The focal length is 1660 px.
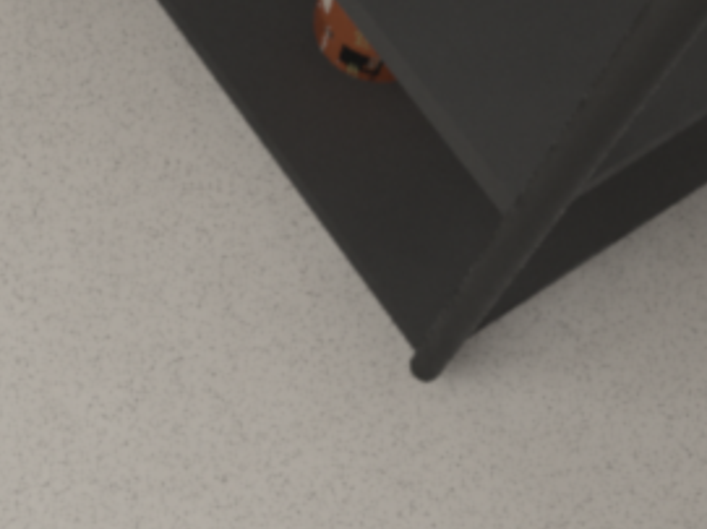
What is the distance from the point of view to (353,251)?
2.639ft

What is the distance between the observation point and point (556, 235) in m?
0.820

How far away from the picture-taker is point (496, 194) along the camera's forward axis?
62.3 cm

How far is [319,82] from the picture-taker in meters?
0.828

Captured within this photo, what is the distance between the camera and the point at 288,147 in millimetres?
815

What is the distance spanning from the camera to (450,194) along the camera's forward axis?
2.687 ft

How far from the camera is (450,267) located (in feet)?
2.649
